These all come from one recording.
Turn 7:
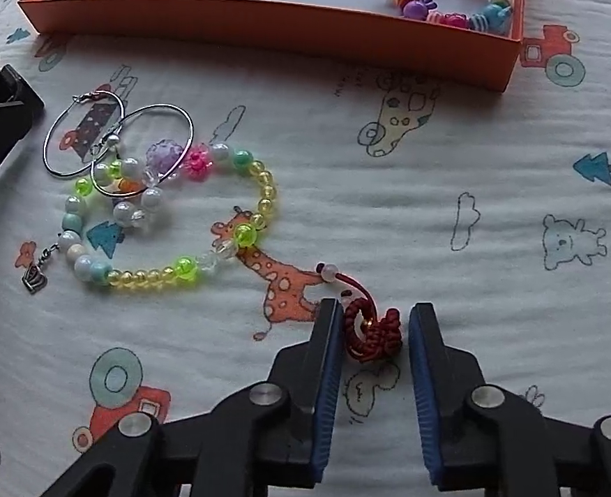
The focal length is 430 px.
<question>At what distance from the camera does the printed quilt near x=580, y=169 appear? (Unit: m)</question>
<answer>Roughly 0.137 m</answer>
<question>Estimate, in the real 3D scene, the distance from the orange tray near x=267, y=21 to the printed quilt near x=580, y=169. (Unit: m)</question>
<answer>Roughly 0.143 m</answer>
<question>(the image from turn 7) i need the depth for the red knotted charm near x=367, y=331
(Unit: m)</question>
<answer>Roughly 0.125 m</answer>
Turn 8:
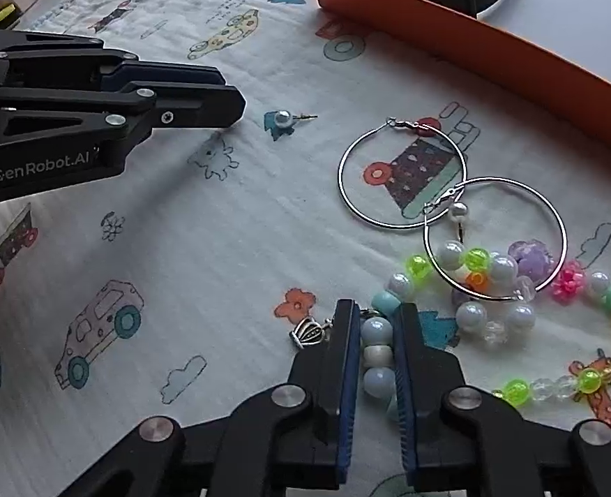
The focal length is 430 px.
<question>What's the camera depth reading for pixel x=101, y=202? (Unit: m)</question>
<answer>Roughly 0.188 m</answer>
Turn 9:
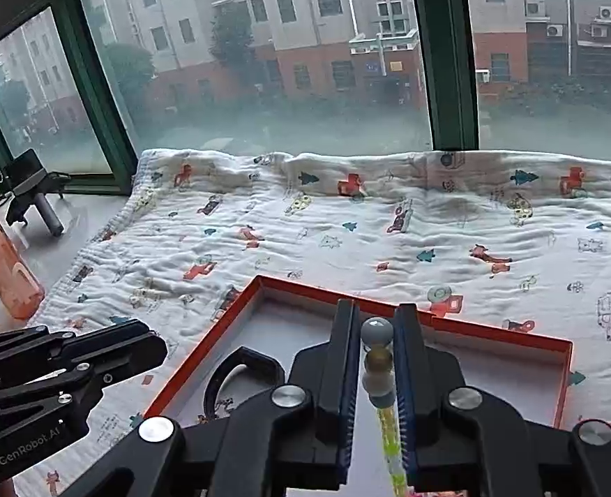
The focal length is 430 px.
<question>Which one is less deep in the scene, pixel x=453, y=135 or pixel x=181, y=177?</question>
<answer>Pixel x=453, y=135</answer>
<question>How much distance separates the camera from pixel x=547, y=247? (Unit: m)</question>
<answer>Roughly 0.382 m</answer>
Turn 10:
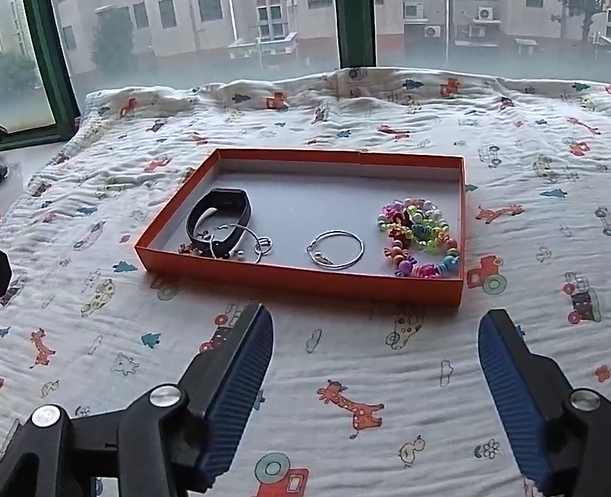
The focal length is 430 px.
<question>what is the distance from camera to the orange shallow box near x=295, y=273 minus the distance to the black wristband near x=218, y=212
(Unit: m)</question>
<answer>Roughly -0.125 m</answer>
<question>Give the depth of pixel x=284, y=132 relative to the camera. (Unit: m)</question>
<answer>Roughly 0.591 m</answer>
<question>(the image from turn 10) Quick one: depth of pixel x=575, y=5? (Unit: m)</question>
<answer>Roughly 0.510 m</answer>
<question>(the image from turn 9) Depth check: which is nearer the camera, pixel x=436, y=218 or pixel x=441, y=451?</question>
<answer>Pixel x=441, y=451</answer>
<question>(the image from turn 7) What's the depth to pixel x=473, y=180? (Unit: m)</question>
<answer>Roughly 0.143 m</answer>
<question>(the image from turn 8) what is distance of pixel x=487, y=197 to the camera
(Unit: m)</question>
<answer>Roughly 0.144 m</answer>
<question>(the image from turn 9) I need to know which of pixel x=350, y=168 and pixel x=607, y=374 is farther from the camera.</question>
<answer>Pixel x=350, y=168</answer>
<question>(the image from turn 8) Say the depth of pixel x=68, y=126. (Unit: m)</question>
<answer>Roughly 0.114 m</answer>
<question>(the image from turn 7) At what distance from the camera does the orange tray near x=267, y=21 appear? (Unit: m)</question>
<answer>Roughly 0.164 m</answer>
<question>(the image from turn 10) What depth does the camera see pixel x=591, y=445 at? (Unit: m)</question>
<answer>Roughly 0.058 m</answer>
